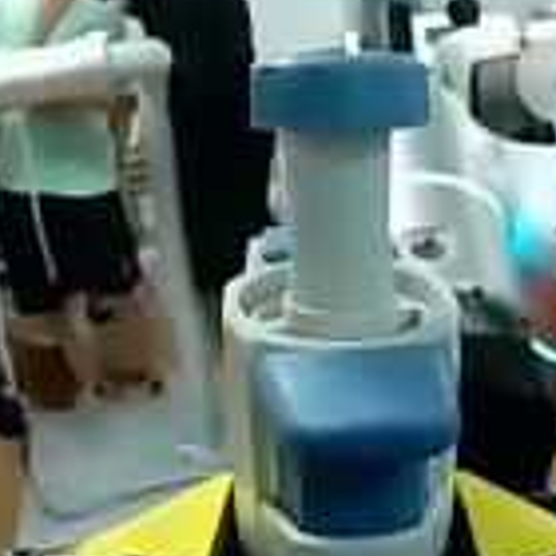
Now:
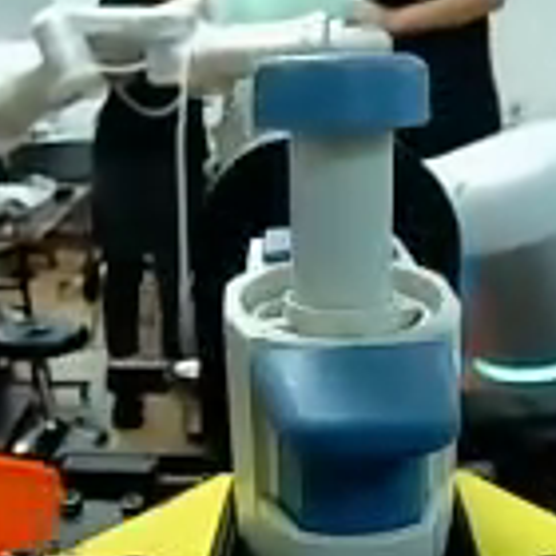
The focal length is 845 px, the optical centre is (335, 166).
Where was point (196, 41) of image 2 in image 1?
out of view
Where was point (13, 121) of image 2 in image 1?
out of view
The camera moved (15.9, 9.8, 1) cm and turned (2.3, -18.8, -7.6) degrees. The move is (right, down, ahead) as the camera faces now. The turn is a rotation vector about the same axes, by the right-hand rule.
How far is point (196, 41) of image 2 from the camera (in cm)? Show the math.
Match in image 1: out of view, so can't triangulate
Depth by eye ≈ 193.8 cm
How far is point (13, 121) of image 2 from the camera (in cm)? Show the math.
Match in image 1: out of view, so can't triangulate
Depth by eye ≈ 171.5 cm
